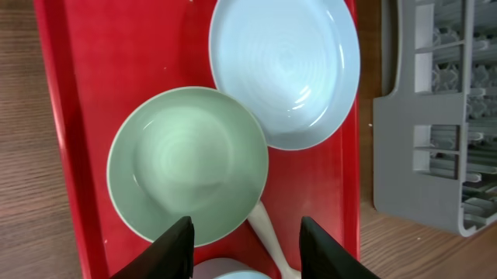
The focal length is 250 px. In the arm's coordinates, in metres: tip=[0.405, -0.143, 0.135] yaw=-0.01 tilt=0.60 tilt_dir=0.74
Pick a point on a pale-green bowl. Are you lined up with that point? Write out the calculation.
Pale-green bowl: pixel (187, 163)
Where the gripper would land if lowered vertically: (175, 169)
Gap right in the image: about 0.011 m
Gap up in the image: about 0.005 m
Image right, in the arm's axes = (cos(yaw), sin(yaw)) = (cos(-0.01), sin(-0.01)) = (1.000, -0.010)
Image up, in the arm's axes = (-sin(yaw), cos(yaw)) = (0.010, 1.000)
Move = gap right * image right + gap up * image up = 0.011 * (1.000, -0.010) + 0.005 * (0.010, 1.000) = (0.011, 0.005) m
Goal = tip + move = (0.405, -0.143) + (0.011, 0.005) = (0.416, -0.138) m
Length of the move = sqrt(0.011^2 + 0.005^2) = 0.012 m
Lined up (within 0.02 m)? 0.012 < 0.02, so yes
